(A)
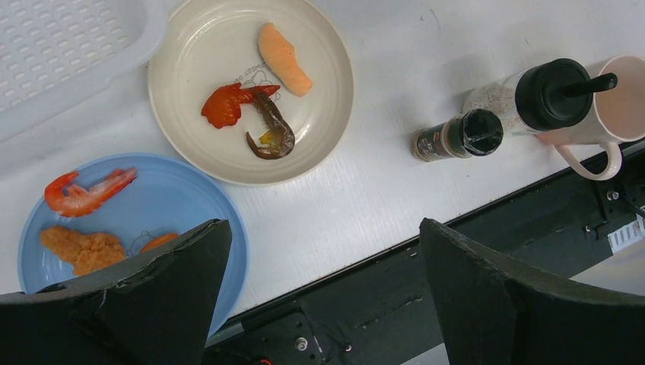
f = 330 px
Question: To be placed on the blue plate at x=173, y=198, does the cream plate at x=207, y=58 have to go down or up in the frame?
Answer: down

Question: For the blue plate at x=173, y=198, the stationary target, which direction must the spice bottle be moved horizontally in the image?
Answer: left

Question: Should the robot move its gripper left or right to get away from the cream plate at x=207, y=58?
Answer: right

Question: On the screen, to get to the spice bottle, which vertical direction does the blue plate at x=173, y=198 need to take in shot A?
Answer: up

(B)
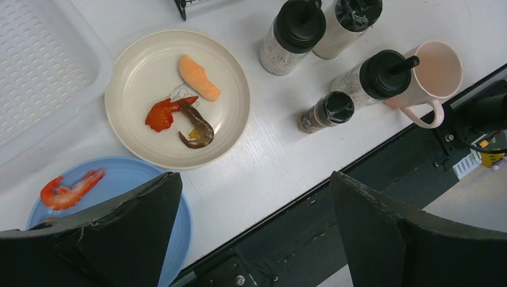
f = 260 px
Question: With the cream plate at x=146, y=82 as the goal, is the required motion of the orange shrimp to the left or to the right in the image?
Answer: right

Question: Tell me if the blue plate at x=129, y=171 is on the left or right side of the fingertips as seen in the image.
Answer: left

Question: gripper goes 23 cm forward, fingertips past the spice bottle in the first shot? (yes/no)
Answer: Yes.

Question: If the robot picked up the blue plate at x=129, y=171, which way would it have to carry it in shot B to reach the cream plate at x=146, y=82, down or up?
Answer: up

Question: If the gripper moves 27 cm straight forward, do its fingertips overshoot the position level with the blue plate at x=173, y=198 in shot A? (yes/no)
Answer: Yes.

